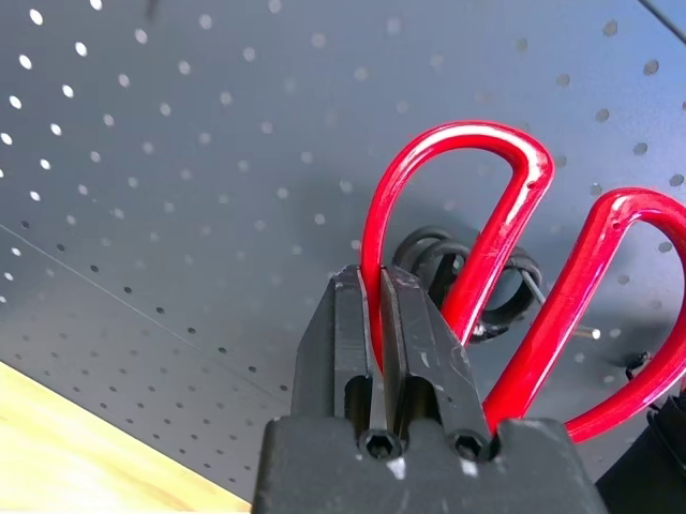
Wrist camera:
Pixel (43,95) sits 224 millimetres from the camera.
From the viewpoint of this photo, pixel (562,136) is 196 millimetres away.
Relative to the camera, pixel (230,237) sits at a depth of 246 millimetres.
